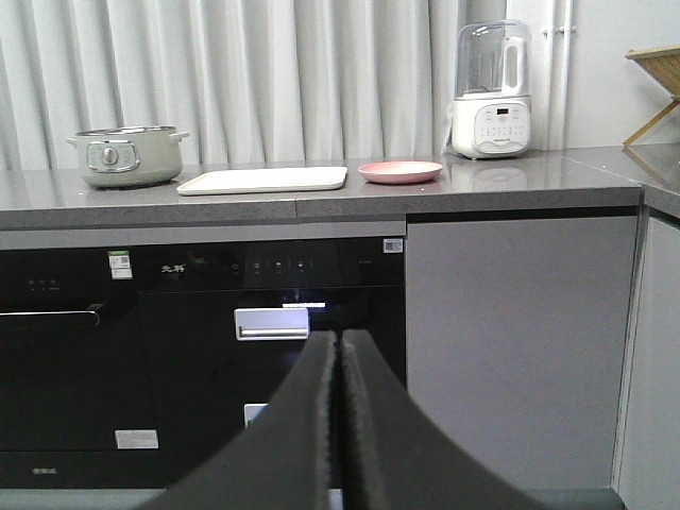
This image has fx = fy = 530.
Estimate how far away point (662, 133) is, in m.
1.59
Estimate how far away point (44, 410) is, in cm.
124.9
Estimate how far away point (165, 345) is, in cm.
119.3
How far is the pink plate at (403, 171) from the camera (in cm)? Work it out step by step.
True size ≈ 17.2 cm
Edge pixels: (361, 173), (439, 171)
Size in pixels = √((439 - 361)² + (173 - 171)²) = 78 px
Depth = focal length · true size / size in pixels = 530 · 17.2 / 78 = 116.9 cm
